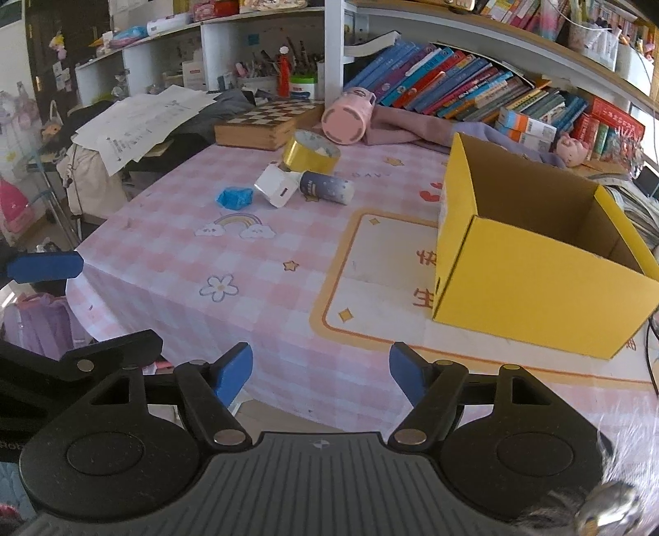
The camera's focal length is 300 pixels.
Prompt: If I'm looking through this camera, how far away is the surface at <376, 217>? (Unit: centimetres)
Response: about 39.5 centimetres

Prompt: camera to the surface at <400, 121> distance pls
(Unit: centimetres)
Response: about 58.7 centimetres

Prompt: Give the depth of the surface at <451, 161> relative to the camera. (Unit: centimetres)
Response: about 33.7 centimetres

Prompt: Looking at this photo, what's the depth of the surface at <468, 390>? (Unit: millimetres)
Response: about 81 millimetres

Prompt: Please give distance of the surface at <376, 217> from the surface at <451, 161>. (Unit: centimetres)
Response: about 12.4 centimetres

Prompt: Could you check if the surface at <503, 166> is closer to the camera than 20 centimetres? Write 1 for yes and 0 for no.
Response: 0

